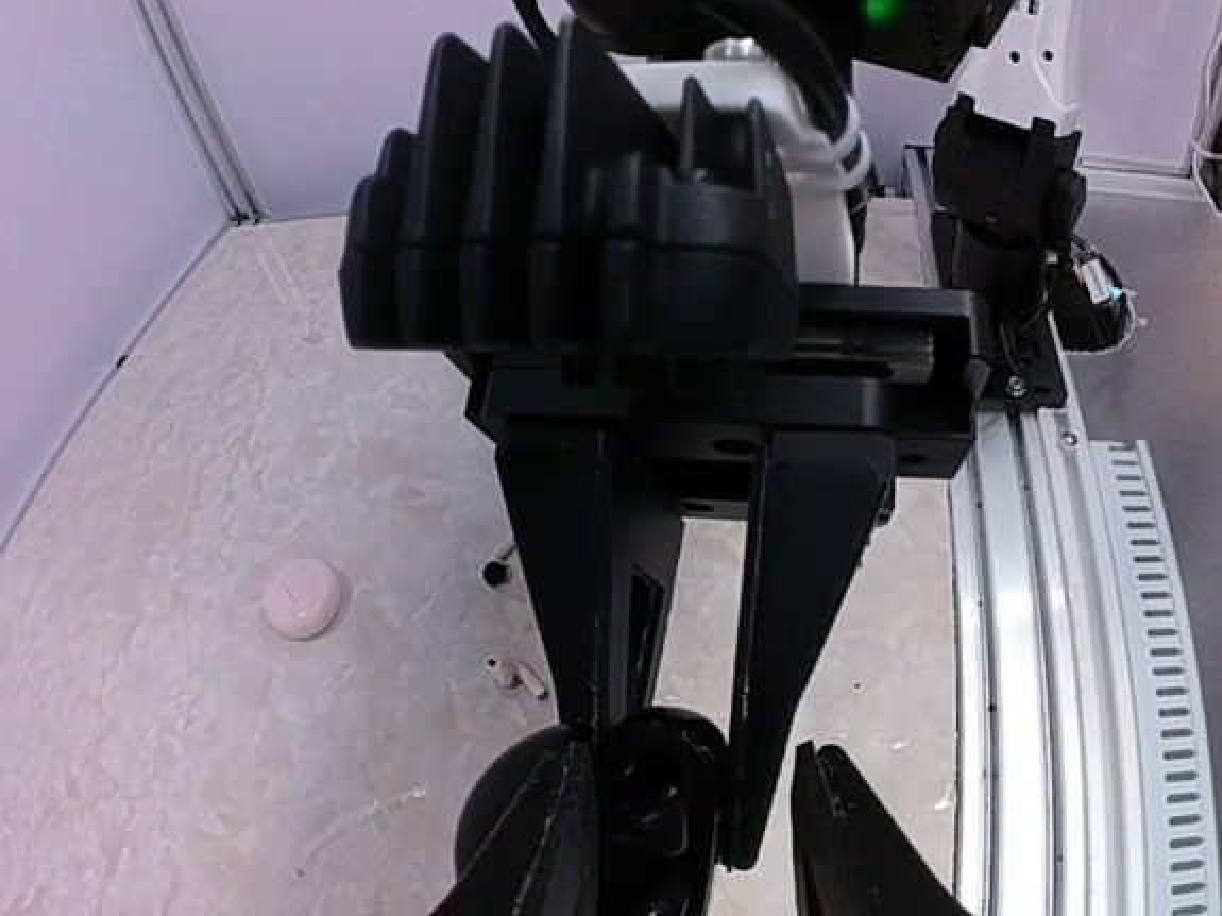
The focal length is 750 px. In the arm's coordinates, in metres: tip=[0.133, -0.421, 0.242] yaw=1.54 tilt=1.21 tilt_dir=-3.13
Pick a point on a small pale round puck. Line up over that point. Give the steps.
Small pale round puck: at (304, 596)
Where the gripper would land: (701, 800)
Offset right in the image ~ -0.240 m
Offset up in the image ~ 0.157 m
Image right, in the arm's axes = (cos(yaw), sin(yaw)) = (cos(1.54), sin(1.54)) = (0.031, 1.000)
Image up, in the arm's axes = (-sin(yaw), cos(yaw)) = (-1.000, 0.031)
Move = offset right * image right + offset up * image up = -0.240 * (0.031, 1.000) + 0.157 * (-1.000, 0.031) = (-0.164, -0.235) m
Target = tip + move = (0.133, -0.421) + (-0.164, -0.235) = (-0.031, -0.656) m
Length of the move = sqrt((-0.164)**2 + (-0.235)**2) = 0.287 m
Lined up before moving (within 0.02 m)? 0.287 >= 0.02, so no
